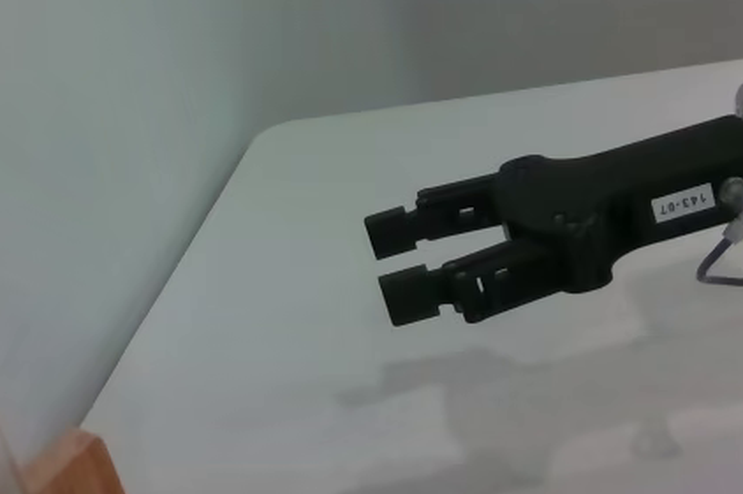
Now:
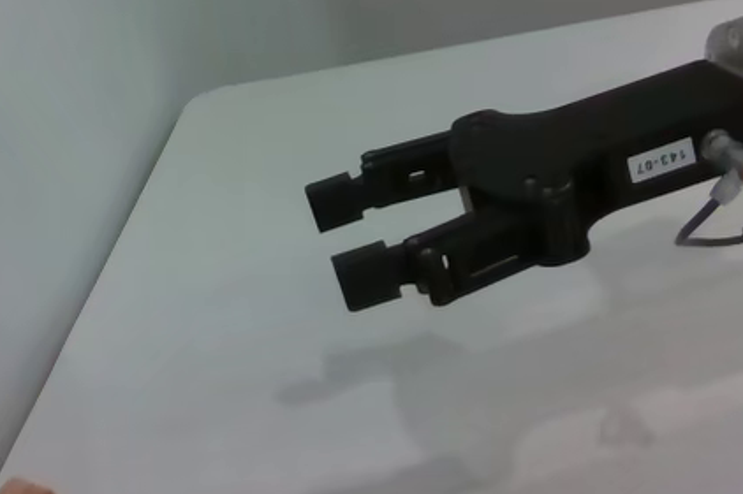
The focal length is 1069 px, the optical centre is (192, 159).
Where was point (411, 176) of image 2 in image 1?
[461, 212]
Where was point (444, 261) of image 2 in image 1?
[479, 284]
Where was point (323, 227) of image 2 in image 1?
[379, 255]
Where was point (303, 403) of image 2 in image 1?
[354, 412]
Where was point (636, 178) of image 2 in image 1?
[659, 218]
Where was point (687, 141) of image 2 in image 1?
[707, 186]
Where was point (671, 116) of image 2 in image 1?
[694, 164]
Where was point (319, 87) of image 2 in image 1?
[389, 121]
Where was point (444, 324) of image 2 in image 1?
[493, 344]
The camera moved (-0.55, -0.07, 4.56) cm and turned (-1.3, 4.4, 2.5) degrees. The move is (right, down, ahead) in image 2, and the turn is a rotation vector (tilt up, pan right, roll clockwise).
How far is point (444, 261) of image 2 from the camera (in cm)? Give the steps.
In image 1: (479, 284)
Lens distortion: small
Corrected for the turn = (479, 284) rotated by (1.3, -4.4, -2.5) degrees = (397, 247)
Parallax in x = 397 - 444 = -47 px
Pixels from centre = 397 - 192 = 205 px
Depth = (focal length * move right - pixels from centre * move ahead) / parallax = (1069 * (-0.55) - 205 * 4.56) / (-47) = (-587.95 - 934.8) / (-47) = -1522.75 / (-47) = 32.4 cm
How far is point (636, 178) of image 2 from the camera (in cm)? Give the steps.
In image 1: (659, 218)
Lens distortion: small
Corrected for the turn = (659, 218) rotated by (1.3, -4.4, -2.5) degrees = (565, 174)
Parallax in x = 565 - 636 = -71 px
Pixels from centre = 565 - 192 = 373 px
Depth = (focal length * move right - pixels from centre * move ahead) / parallax = (1069 * (-0.55) - 373 * 4.56) / (-71) = (-587.95 - 1700.88) / (-71) = -2288.83 / (-71) = 32.2 cm
